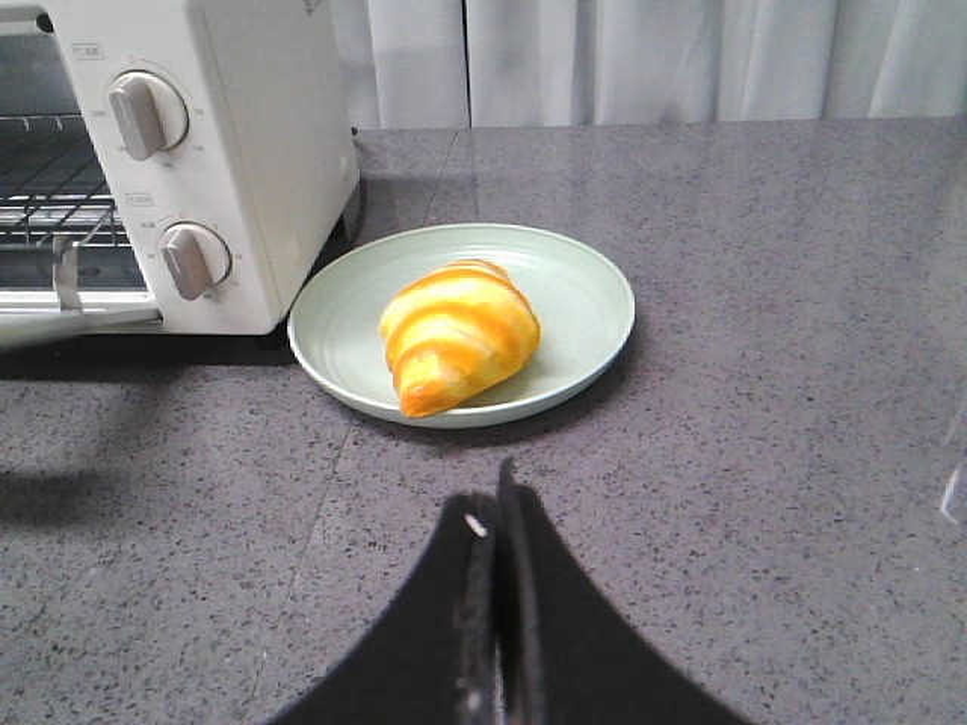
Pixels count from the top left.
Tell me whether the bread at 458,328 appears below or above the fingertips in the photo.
above
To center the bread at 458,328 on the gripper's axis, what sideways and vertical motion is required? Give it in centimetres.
left 1.4, then down 4.6
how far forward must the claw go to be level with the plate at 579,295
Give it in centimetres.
33.8
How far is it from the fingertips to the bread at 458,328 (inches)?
9.4
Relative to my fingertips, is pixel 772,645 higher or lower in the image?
lower
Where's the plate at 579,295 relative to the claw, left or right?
right
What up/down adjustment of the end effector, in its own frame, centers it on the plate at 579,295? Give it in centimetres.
down 6.0
